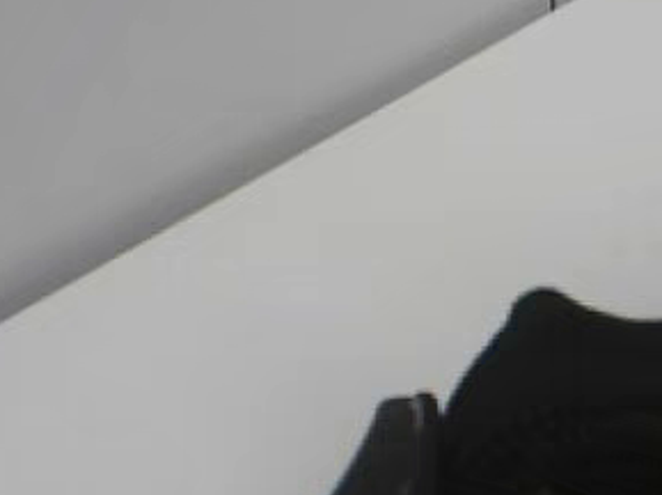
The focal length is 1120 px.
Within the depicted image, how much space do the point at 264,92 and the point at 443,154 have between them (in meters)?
0.09

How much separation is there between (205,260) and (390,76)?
0.482 feet

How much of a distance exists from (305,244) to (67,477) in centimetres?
13.1

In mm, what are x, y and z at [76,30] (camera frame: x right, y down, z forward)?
(-97, -84, 444)

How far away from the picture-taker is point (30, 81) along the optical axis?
44.3 cm

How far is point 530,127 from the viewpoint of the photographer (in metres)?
0.50

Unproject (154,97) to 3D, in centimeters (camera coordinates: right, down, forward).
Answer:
(-7.3, -6.3, 48.0)

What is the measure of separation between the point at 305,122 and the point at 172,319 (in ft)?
0.44

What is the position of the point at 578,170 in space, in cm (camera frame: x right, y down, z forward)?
(10.7, -3.3, 47.7)

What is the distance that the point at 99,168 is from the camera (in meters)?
0.48

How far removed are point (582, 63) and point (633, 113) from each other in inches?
1.86

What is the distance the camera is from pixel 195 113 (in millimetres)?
497

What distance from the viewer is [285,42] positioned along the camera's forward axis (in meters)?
0.51

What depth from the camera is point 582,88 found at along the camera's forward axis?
0.52m

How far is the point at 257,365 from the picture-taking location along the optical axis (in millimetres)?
422

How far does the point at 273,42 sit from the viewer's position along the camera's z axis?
0.50m

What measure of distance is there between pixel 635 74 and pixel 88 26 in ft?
0.82

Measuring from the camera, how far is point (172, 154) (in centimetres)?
50.0
